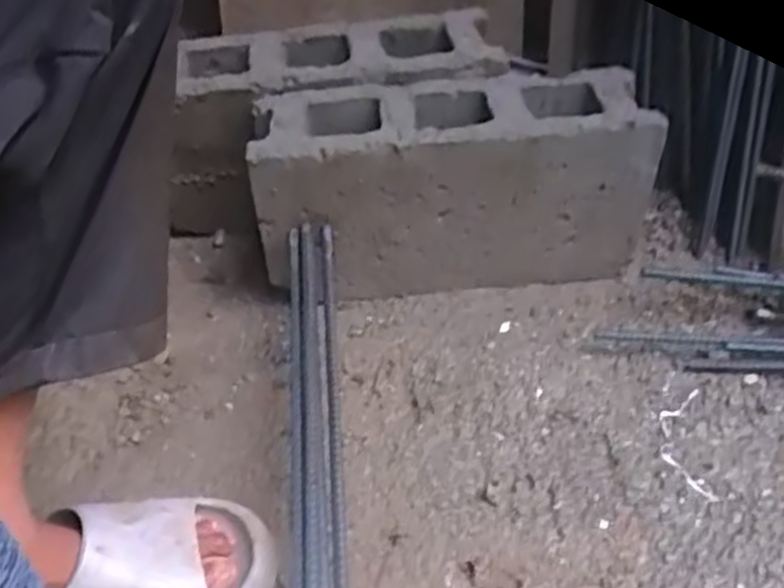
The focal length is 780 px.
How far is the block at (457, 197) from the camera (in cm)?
83.9
